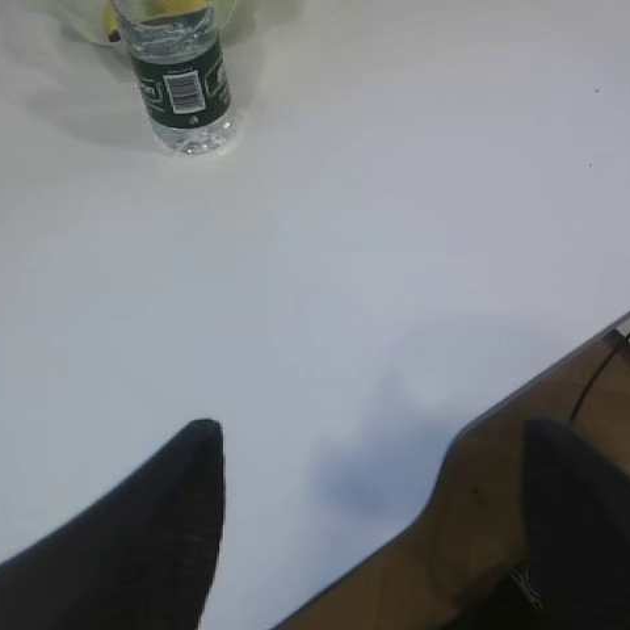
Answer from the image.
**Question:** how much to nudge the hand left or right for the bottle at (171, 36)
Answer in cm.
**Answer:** left 11.9

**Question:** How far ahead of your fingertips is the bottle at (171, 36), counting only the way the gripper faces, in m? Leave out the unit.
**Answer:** 0.317

